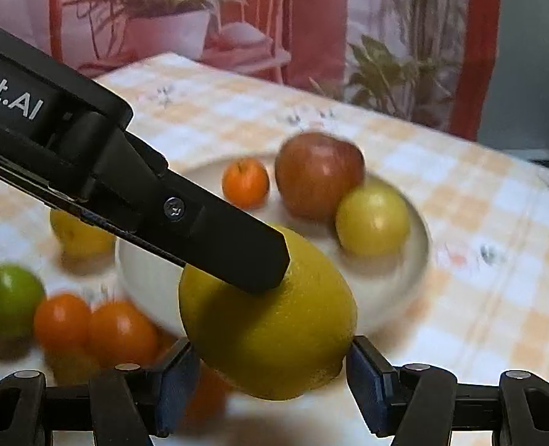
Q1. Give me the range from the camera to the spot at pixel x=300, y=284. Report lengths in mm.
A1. about 125 mm

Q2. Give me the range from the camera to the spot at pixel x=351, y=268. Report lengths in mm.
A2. about 286 mm

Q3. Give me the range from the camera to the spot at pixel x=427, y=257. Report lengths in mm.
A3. about 256 mm

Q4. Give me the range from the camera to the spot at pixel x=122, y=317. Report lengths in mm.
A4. about 221 mm

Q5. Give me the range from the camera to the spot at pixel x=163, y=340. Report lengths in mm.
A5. about 228 mm

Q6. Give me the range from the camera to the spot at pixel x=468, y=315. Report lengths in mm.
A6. about 256 mm

